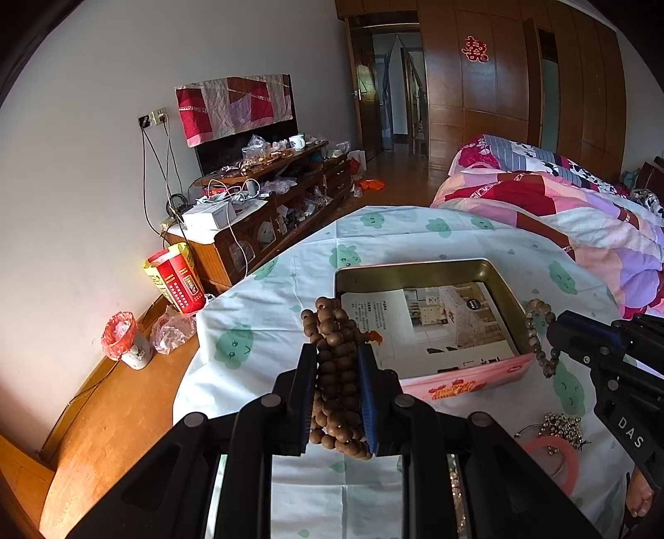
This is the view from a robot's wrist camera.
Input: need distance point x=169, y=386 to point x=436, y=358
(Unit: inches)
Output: 43.5in
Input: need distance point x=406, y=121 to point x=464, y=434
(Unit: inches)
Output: 209.8in
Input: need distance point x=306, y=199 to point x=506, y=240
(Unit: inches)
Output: 56.2in
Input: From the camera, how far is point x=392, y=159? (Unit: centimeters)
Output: 332.6cm
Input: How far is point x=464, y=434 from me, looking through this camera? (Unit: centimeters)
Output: 6.5cm
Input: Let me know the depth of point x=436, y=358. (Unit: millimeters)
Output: 240mm
